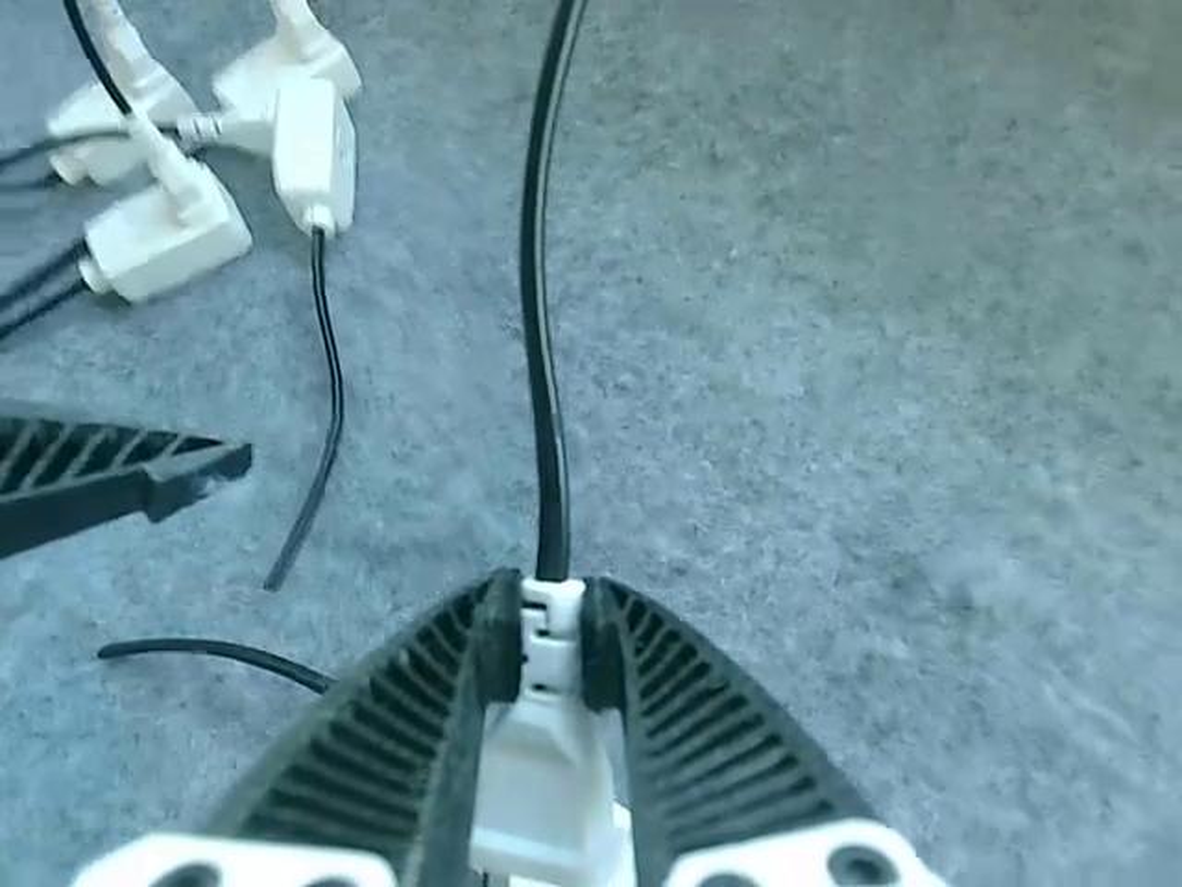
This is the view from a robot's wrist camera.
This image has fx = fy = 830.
(1) Which half of the picture (right or left) would you mask so that the connector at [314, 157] stays visible?
Solution: right
(2) Is the white socket block at [104, 161] closer to the image's left edge than to its right edge?
Solution: yes
(3) Sweeping across the picture rightward, which of the white socket block at [104, 161] or the connector gets touched last?
Solution: the connector
(4) Is the white two-prong plug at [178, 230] closer to the image's left edge than to its right edge?
Solution: yes
(5) If I push the white two-prong plug from its left side, will it move away from the centre or toward the centre of the photo?
Solution: toward the centre
